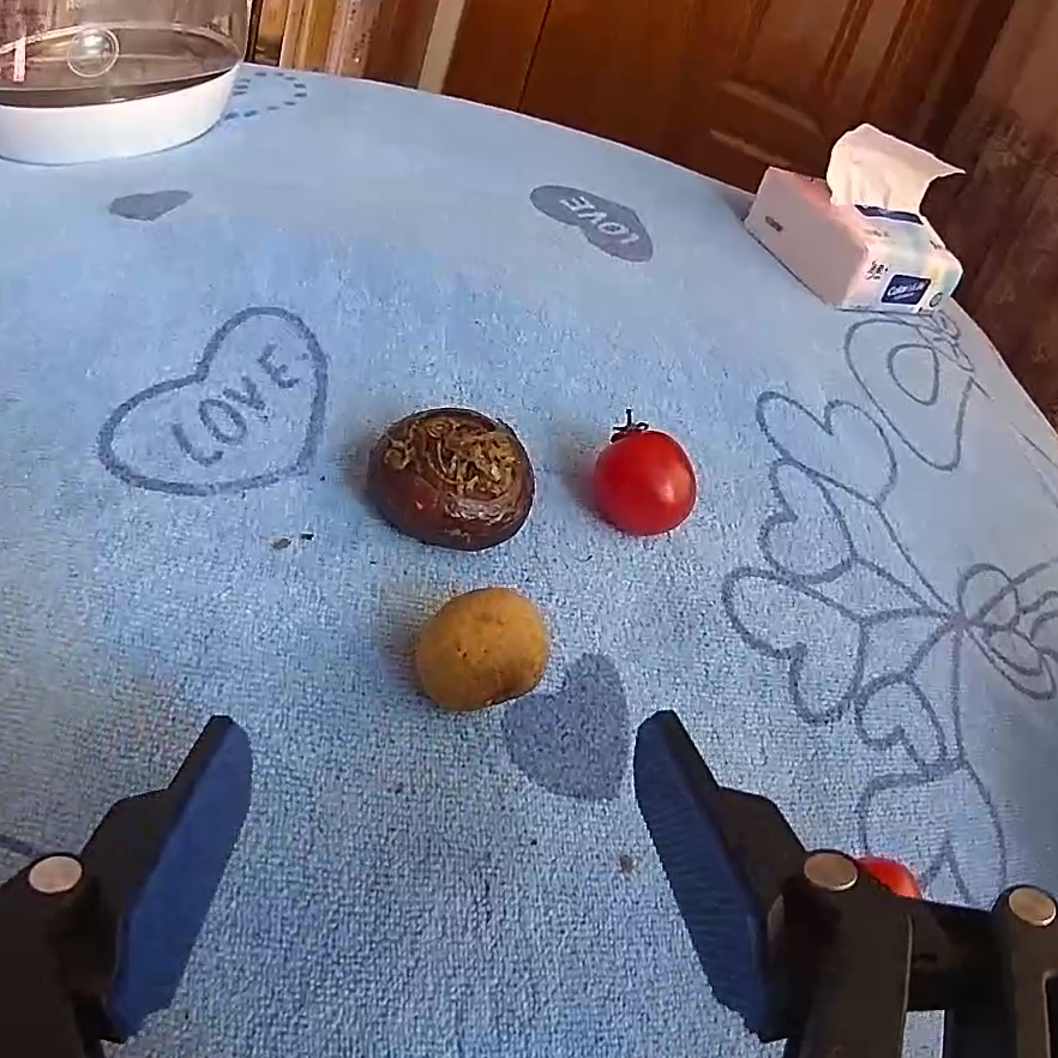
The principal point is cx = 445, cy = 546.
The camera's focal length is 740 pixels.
- From the gripper camera's point of view, where exactly is the tissue pack? Please answer with x, y, z in mm using the axes x right, y up, z forward.
= (227, 156, 334)
